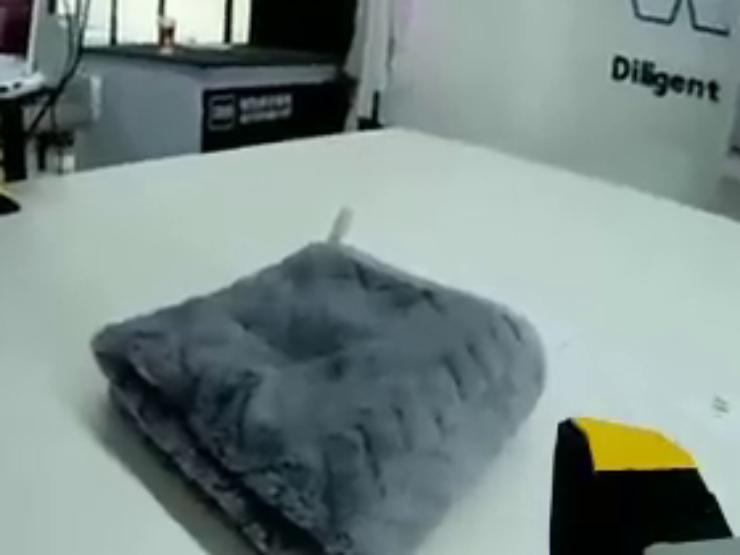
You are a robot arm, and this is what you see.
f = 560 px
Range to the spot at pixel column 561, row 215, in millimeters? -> Around 711 mm.
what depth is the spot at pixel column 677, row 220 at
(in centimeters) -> Around 75.9 cm.
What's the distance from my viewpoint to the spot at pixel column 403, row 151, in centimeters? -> Around 94.9 cm.
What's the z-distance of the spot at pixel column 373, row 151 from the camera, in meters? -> Around 0.925 m.
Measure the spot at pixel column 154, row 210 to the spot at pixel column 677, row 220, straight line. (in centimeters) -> Around 72.8 cm.
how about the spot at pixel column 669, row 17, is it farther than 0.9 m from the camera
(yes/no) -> Yes.
